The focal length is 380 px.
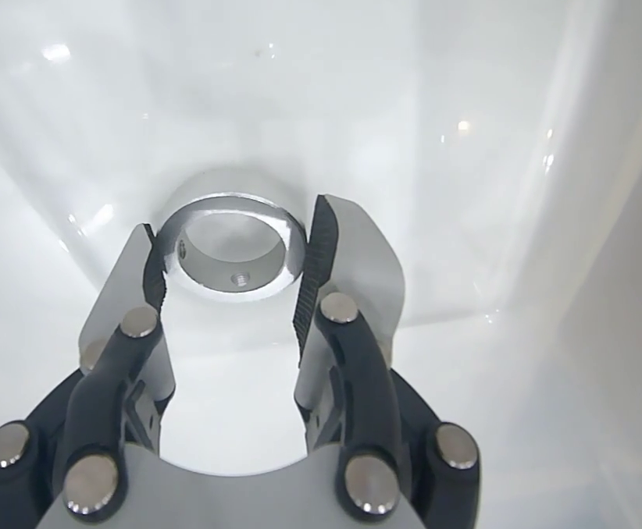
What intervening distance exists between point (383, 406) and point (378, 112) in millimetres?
85

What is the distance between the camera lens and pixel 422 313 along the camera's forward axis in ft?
0.65

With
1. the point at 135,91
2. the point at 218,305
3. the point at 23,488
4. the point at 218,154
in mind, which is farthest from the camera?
the point at 218,305

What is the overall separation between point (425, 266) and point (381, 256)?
0.08 metres

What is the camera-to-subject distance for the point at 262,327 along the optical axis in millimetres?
189

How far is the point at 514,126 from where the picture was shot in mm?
131

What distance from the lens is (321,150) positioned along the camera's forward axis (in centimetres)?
12.7

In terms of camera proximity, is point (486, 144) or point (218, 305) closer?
point (486, 144)

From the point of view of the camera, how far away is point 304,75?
0.351 feet

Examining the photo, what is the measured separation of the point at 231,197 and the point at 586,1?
116 millimetres

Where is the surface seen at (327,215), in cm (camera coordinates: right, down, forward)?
(0.2, -1.4, 11.7)

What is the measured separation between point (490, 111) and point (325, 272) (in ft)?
0.26

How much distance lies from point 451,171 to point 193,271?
98mm

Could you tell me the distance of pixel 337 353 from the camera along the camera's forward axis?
0.278 ft

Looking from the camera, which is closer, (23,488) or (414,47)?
(23,488)

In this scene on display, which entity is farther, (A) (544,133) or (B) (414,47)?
(A) (544,133)

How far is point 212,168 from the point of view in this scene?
4.91 inches

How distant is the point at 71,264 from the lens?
0.14 meters

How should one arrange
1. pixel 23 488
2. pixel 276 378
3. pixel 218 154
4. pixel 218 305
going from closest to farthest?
pixel 23 488, pixel 218 154, pixel 218 305, pixel 276 378

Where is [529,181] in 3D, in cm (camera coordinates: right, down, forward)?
(7.6, -3.0, 14.8)

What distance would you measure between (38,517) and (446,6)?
5.70 inches

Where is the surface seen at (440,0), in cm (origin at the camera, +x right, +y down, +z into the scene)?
(3.3, -7.0, 9.8)

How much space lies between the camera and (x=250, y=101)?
0.11m
